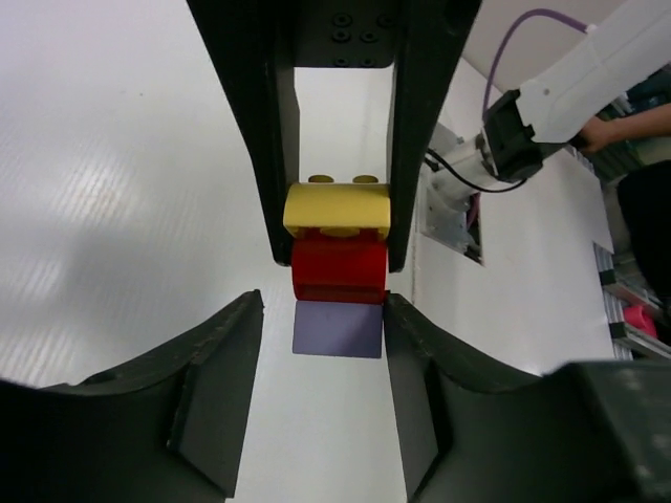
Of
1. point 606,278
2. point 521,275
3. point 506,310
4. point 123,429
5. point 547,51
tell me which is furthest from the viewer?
point 606,278

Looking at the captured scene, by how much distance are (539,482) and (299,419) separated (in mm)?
326

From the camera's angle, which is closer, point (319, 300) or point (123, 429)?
point (123, 429)

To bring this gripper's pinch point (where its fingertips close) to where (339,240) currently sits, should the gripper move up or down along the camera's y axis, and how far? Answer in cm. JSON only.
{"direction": "up", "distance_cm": 2.2}

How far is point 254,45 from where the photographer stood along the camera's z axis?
0.104m

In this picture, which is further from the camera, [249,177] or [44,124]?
[249,177]

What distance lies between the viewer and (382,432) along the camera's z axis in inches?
15.26

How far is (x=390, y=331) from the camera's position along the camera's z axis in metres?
0.131

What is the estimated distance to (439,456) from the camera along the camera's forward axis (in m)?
0.070

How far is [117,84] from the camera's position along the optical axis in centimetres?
33.9

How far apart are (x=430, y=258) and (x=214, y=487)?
1.447ft

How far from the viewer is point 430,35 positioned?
0.100 meters

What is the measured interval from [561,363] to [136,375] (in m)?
0.677

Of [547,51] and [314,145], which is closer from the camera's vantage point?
[314,145]

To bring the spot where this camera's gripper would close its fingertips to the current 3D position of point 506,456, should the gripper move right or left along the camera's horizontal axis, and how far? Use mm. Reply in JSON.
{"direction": "right", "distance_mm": 28}

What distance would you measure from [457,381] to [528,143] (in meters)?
0.429

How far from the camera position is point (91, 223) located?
0.963 ft

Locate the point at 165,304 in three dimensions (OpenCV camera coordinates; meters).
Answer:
(-0.131, 0.039, 0.307)

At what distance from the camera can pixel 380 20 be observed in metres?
0.136

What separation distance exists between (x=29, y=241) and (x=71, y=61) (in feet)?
0.504

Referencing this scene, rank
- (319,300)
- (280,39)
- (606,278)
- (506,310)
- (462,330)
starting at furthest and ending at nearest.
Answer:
(606,278) > (506,310) > (462,330) > (319,300) > (280,39)

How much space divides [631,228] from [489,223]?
0.692m

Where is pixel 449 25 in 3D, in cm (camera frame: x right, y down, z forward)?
(2.7, -5.5, 9.9)

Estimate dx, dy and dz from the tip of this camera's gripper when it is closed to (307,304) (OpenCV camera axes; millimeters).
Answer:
(-5, 1, 1)

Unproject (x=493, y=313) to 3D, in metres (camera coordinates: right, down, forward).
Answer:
(0.208, 0.084, 0.554)

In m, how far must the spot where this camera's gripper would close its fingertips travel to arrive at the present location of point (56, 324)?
0.211

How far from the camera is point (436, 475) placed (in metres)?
0.074
